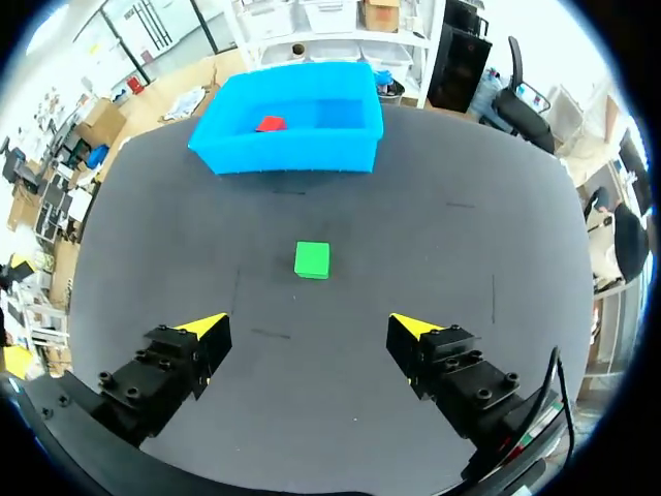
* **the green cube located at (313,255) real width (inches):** 1
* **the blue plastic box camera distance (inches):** 12
